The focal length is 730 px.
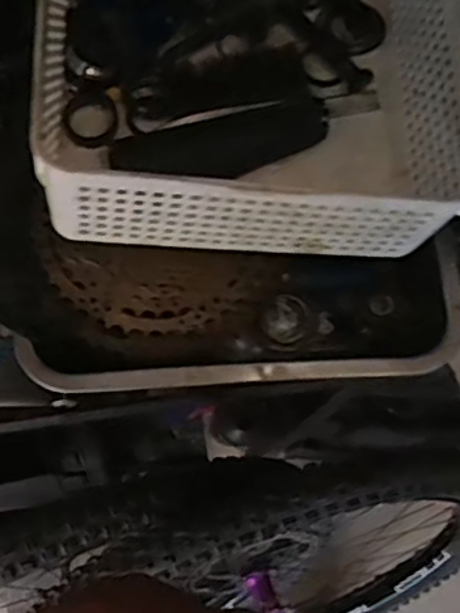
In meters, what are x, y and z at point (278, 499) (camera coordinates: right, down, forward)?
(0.046, 0.190, 0.720)

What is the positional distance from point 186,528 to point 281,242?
0.39 metres

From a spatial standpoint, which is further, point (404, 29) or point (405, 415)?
point (405, 415)

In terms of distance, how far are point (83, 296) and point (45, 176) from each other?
11.4cm

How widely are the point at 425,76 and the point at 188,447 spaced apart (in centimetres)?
102.7

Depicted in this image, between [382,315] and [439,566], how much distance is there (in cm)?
73.5

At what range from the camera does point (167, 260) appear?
481 millimetres

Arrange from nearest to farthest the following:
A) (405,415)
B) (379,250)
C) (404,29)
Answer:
(379,250) < (404,29) < (405,415)

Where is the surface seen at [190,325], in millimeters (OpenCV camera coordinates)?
(-27, 13, 483)

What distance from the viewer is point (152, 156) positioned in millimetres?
475

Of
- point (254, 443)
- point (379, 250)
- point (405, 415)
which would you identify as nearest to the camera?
point (379, 250)

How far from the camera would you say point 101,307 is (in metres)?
0.47

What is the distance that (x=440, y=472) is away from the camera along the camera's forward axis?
0.84 metres

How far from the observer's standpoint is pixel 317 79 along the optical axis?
52.5 centimetres

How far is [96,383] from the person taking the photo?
0.46 metres

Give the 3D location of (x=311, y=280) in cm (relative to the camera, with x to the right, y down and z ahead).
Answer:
(5.8, -1.8, 55.0)

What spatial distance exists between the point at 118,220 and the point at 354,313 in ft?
0.66

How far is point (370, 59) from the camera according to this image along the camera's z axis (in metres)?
0.55

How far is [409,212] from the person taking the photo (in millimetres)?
413

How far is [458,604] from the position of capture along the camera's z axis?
1379 millimetres

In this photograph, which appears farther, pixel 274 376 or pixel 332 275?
pixel 332 275

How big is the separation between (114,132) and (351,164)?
158 millimetres
